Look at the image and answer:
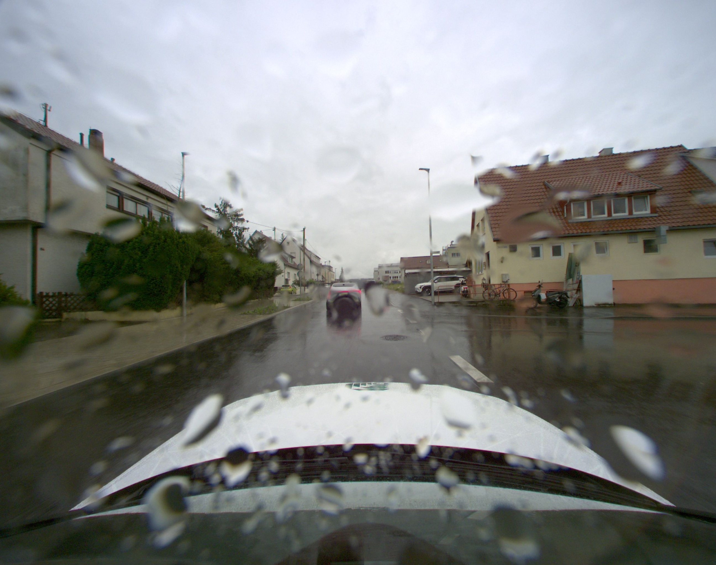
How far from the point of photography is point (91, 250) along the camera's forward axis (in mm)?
10676

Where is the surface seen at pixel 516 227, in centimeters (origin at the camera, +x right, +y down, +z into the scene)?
(902, -312, 1576)

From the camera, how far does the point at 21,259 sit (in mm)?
9975

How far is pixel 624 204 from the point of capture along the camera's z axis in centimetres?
1513

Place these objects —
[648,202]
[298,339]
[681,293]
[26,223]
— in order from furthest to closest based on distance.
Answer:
[648,202]
[681,293]
[26,223]
[298,339]

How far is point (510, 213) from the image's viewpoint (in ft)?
54.3

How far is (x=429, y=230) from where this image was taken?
15.6 meters

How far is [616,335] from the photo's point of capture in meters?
14.3

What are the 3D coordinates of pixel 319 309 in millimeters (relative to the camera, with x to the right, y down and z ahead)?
(-2297, 1465, 14124)

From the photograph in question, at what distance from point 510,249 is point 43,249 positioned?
21618 mm

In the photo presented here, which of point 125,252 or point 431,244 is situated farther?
point 431,244

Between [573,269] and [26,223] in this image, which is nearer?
[26,223]

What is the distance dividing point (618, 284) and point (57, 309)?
2569 centimetres

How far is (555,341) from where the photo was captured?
14.9m

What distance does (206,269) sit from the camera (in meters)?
13.9

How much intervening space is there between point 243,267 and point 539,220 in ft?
61.6

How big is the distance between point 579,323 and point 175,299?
2007 cm

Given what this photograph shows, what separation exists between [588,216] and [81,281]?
84.5ft

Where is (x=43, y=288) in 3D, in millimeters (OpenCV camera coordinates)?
(-12416, 273, 10415)

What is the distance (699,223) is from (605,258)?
4205mm

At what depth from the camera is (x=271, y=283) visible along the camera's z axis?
82.6 ft

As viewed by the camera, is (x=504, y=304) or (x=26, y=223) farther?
(x=504, y=304)

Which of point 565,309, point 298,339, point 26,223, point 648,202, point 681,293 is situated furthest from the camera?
point 648,202
